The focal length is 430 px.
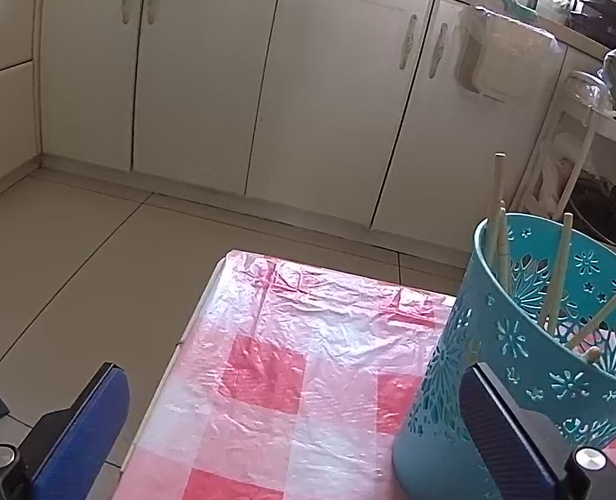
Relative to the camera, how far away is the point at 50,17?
0.98 meters

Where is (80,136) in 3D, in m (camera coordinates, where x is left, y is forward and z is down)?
(0.718, 1.195, -0.363)

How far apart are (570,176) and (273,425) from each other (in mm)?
868

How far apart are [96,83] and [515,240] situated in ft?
4.07

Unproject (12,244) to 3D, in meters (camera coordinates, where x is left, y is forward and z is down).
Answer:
(0.787, 0.955, -0.015)

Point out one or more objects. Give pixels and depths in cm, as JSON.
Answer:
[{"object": "glossy red-and-white checked plastic cloth", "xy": [295, 424], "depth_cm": 26.2}]

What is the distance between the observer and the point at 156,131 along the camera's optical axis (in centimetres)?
116.1

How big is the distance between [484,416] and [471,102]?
41.44 inches

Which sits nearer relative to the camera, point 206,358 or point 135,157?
point 206,358

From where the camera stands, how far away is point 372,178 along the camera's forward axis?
114.9cm

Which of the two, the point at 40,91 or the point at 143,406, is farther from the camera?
the point at 40,91

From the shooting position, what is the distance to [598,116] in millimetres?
721

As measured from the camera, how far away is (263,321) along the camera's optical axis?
0.33 meters

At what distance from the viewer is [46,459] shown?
0.07 meters

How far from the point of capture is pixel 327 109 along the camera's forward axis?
3.489 ft

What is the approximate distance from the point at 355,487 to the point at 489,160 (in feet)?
3.34

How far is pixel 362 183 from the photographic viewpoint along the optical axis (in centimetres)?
116.2

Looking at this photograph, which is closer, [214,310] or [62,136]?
[214,310]
